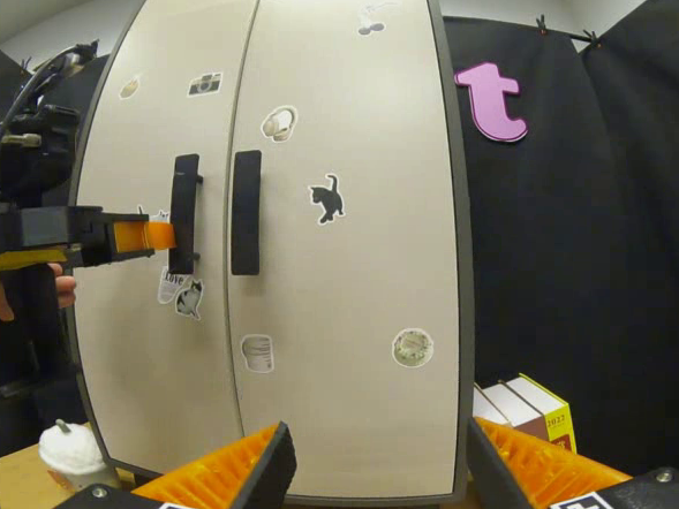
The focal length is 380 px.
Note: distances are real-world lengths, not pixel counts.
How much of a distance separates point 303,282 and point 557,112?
0.96 meters

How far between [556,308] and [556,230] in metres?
0.23

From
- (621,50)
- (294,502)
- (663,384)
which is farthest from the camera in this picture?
(621,50)

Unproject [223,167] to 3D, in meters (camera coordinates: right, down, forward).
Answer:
(-0.137, -0.114, 0.405)

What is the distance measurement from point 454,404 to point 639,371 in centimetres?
74.9

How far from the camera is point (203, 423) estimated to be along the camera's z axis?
0.38 meters

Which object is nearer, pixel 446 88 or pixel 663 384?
pixel 446 88

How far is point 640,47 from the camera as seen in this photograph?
2.064 feet

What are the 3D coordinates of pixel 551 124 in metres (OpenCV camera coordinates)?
(0.594, -0.421, 0.858)

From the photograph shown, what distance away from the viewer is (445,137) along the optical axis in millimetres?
388

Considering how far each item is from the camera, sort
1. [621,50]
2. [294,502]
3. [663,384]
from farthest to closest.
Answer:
[621,50], [663,384], [294,502]

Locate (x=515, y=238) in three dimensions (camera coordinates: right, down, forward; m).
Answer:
(0.442, -0.044, 0.851)

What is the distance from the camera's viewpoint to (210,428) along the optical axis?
1.257 feet

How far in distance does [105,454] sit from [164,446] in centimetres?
14.1

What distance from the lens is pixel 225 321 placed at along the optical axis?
0.39m

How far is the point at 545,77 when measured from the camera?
0.87 metres

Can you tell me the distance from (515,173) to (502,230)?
0.602 ft

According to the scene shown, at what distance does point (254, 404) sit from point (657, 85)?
121.7cm

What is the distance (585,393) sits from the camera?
766 millimetres

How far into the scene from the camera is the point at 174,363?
0.39 metres

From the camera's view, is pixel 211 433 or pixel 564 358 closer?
pixel 211 433

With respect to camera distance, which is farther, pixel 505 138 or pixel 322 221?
pixel 505 138

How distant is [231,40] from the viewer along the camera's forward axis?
42.7 centimetres
